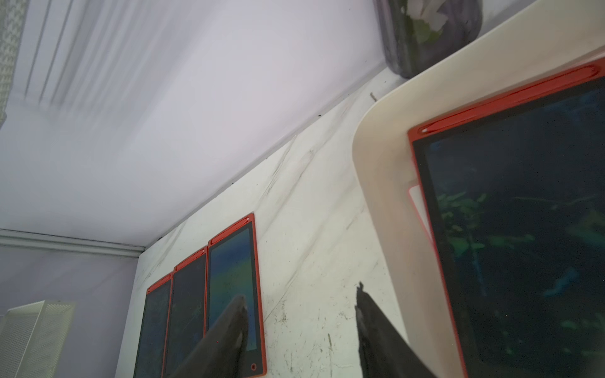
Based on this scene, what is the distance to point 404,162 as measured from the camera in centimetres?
23.6

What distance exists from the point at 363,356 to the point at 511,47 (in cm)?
24.1

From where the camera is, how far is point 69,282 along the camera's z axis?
1.969ft

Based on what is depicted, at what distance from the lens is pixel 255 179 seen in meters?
0.436

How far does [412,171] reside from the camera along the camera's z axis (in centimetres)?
23.0

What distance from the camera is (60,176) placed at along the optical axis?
16.79 inches

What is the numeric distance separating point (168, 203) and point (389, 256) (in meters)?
0.570

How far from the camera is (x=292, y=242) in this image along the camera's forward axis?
1.069 feet

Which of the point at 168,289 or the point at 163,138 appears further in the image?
the point at 168,289

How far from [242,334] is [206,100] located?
33.9cm

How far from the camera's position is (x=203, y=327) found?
0.387 meters

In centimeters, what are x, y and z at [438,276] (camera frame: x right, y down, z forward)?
(12.7, 7.7, 19.2)

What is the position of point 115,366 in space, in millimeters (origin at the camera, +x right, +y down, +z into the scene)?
(-516, 477, 596)

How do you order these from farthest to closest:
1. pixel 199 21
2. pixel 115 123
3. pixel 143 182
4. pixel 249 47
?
pixel 143 182 > pixel 115 123 > pixel 249 47 > pixel 199 21

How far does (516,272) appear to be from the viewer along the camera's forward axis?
15.5 cm

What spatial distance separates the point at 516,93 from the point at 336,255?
234 millimetres

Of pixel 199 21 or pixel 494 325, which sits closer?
pixel 494 325
